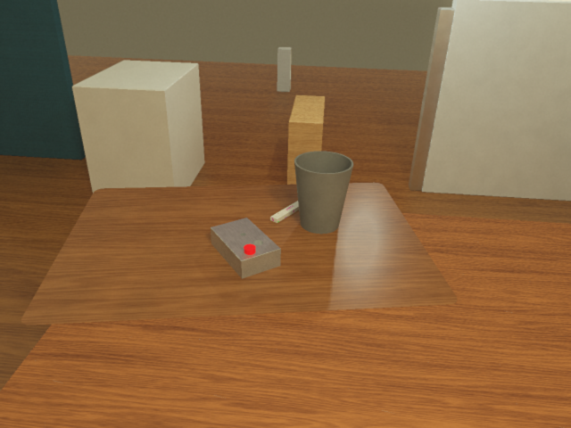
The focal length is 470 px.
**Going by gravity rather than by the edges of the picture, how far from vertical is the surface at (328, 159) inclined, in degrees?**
7°

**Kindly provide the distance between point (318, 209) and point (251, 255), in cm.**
14 cm

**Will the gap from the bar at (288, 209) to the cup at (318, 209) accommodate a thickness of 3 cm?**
No

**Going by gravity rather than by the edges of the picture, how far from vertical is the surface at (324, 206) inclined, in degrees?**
7°

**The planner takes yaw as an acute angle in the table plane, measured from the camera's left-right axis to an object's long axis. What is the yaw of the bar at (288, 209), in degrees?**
52°

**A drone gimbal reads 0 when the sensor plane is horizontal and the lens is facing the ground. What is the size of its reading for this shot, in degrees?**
61°

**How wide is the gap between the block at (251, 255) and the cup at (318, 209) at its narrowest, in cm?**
8 cm

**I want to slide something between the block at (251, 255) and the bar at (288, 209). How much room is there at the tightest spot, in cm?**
6 cm

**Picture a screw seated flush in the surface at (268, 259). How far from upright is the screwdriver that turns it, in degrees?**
90°

